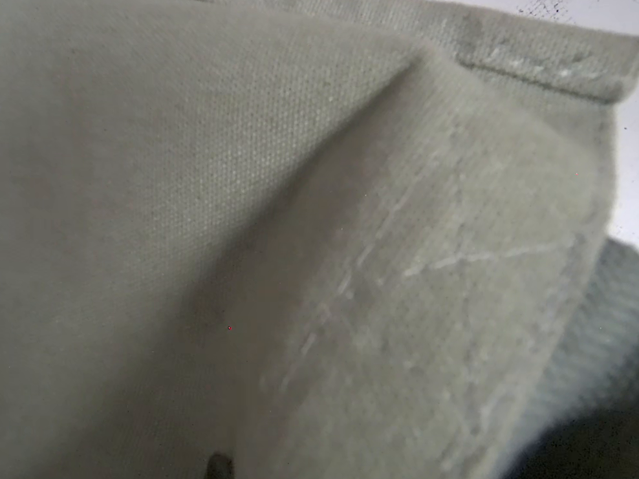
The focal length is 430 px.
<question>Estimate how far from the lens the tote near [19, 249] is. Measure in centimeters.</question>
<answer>9.8 cm.</answer>
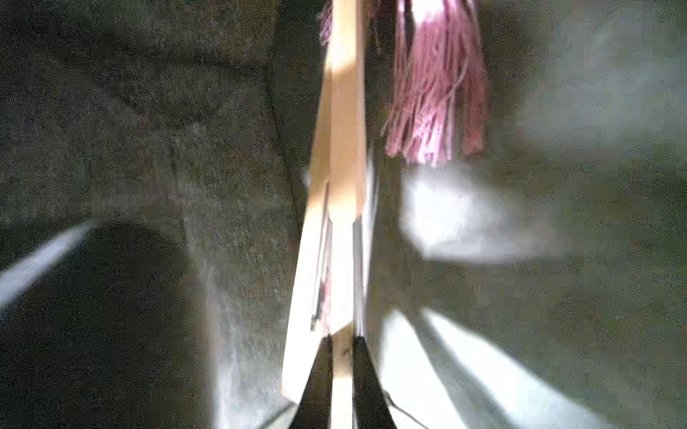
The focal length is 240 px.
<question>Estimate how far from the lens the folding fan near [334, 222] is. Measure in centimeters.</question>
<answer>7.8 cm.</answer>
